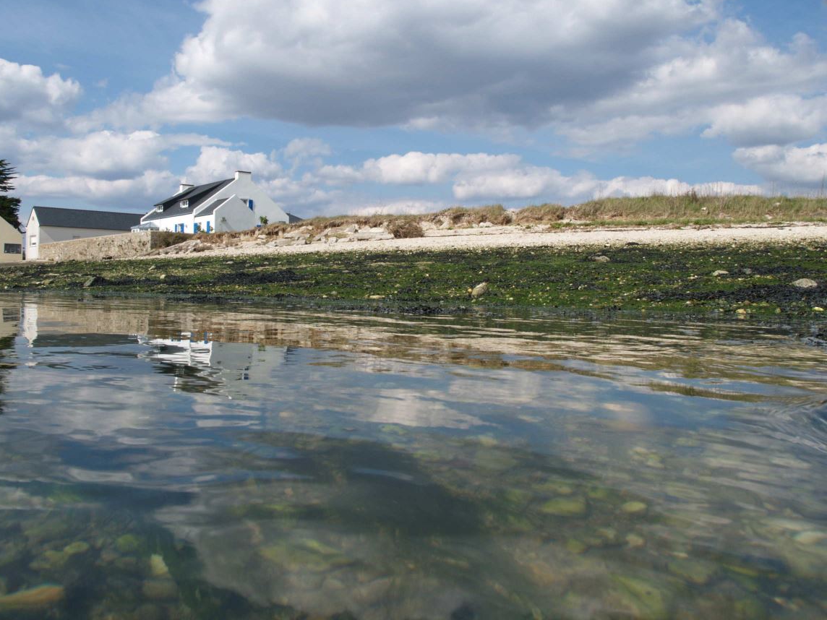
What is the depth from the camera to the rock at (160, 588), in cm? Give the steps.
Edges: (142, 588), (177, 588)
Physical size across the view ~ 12.2 cm
Size in the image = 177 - 142 = 35 px
Focal length ~ 640 px
Distance from the camera = focal length * physical size / size in the image = 640 * 12.2 / 35 = 223.1 cm
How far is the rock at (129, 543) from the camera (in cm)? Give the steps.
Edges: (114, 543), (144, 543)
Physical size across the view ~ 11.6 cm
Size in the image = 144 - 114 = 30 px
Distance from the camera = focal length * physical size / size in the image = 640 * 11.6 / 30 = 247.5 cm
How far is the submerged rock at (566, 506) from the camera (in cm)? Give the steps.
Edges: (540, 507), (586, 509)
Physical size across the view ~ 20.5 cm
Size in the image = sqrt((586 - 540)**2 + (509 - 507)**2) = 46 px
Distance from the camera = focal length * physical size / size in the image = 640 * 20.5 / 46 = 285.2 cm
